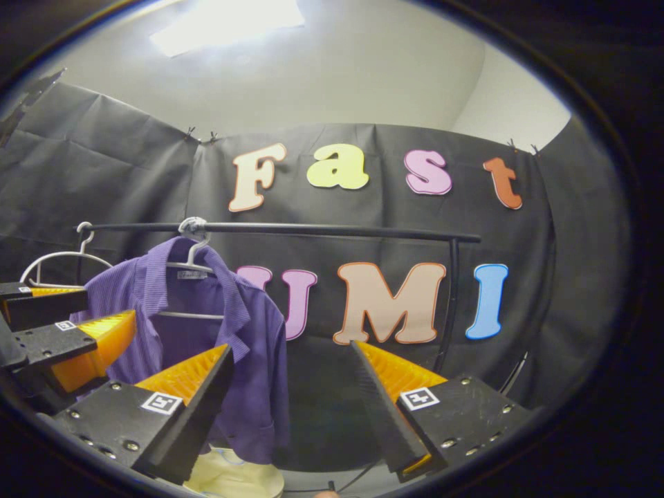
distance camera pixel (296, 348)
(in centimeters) around 72.0 cm
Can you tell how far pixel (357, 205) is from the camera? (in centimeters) around 79.9 cm
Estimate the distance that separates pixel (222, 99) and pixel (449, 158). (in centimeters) around 132.5 cm
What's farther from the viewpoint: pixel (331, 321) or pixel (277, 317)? pixel (331, 321)
